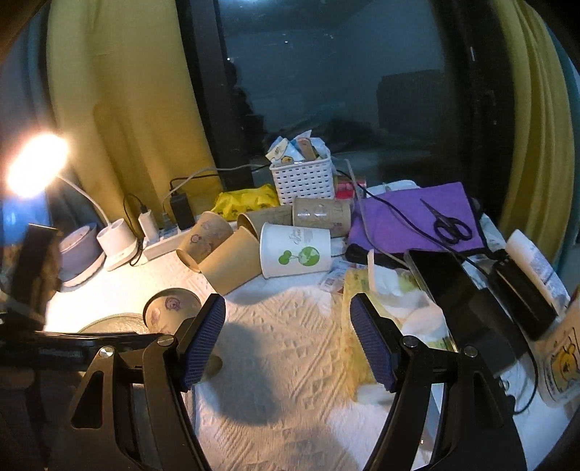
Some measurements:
Input: how long is the thing, the cup located at (x=289, y=250)
Give it in inches.
Output: 3.3 inches.
Input: What would you say the width of the cup located at (x=289, y=250) is? Give it in inches.
Output: 2.3 inches.
Input: what depth is the lamp at
Give it in inches.
Output: 16.6 inches.
Input: Estimate the distance between the camera and the cup located at (x=289, y=250). Give it in inches.
Output: 10.2 inches.
Input: What is the depth value of the white basket? Give it in inches.
Output: 14.0 inches.
